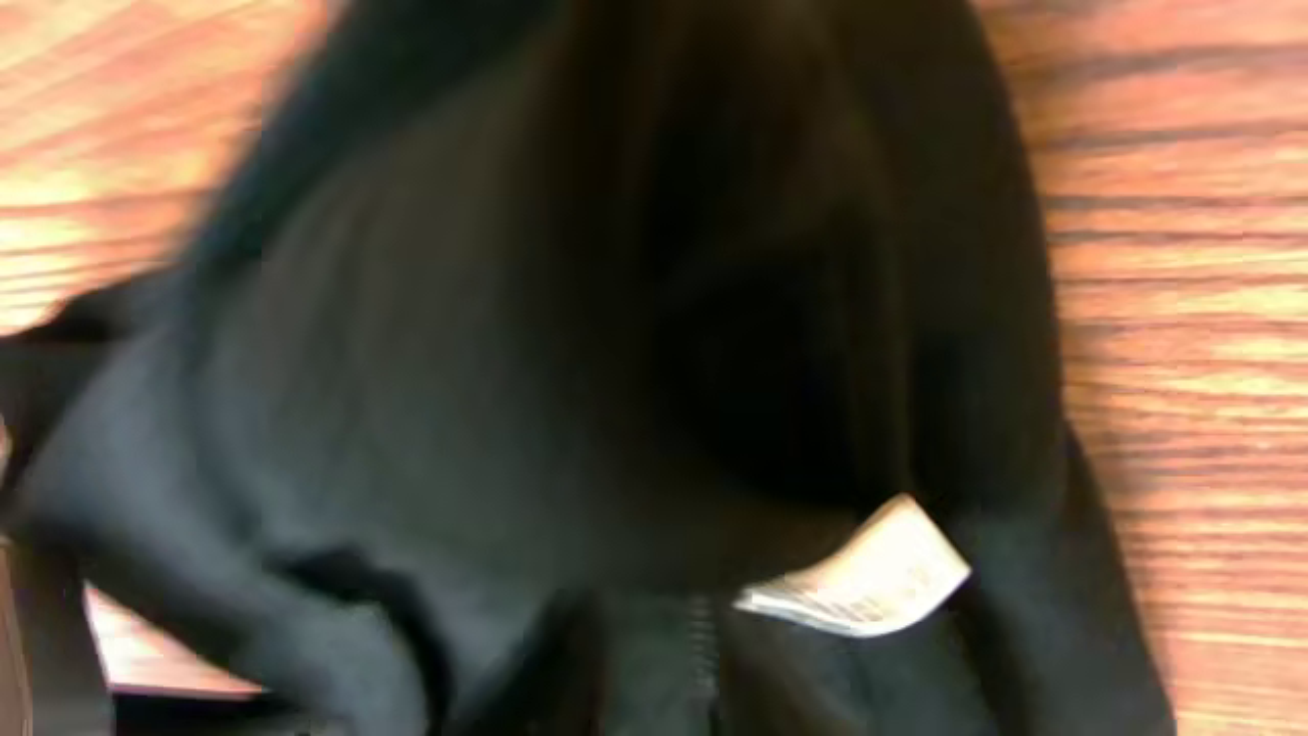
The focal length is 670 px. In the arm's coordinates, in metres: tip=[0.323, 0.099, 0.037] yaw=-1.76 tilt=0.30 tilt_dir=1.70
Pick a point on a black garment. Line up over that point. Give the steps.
Black garment: at (597, 309)
Going straight down, the gripper lands at: (682, 514)
Error right in the picture ~ -0.016 m
Error up in the picture ~ 0.032 m
Picture right, in the arm's axes = (cos(yaw), sin(yaw)) = (cos(-1.76), sin(-1.76)) = (-0.188, -0.982)
Picture up, in the arm's axes = (-sin(yaw), cos(yaw)) = (0.982, -0.188)
Move = error right * picture right + error up * picture up = -0.016 * (-0.188, -0.982) + 0.032 * (0.982, -0.188) = (0.034, 0.010) m
New position = tip + move = (0.323, 0.099) + (0.034, 0.010) = (0.357, 0.109) m
Distance to move = sqrt(0.034**2 + 0.010**2) = 0.035 m
Lined up before the move (within 0.02 m)? 0.035 >= 0.02, so no
